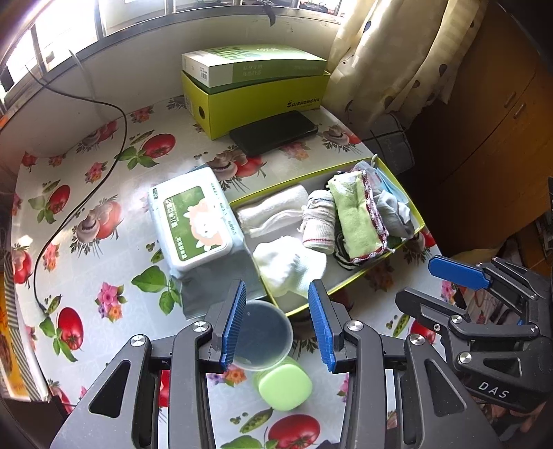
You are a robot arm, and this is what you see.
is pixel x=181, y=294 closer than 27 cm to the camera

yep

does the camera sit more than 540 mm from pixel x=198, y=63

nope

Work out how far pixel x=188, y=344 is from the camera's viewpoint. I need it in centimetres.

That's 6.8 cm.

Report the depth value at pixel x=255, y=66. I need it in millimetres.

257 mm.

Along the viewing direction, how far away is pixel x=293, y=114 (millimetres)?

The depth is 392 mm.

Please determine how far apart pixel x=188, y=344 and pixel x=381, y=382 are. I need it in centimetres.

Around 6.9 cm.

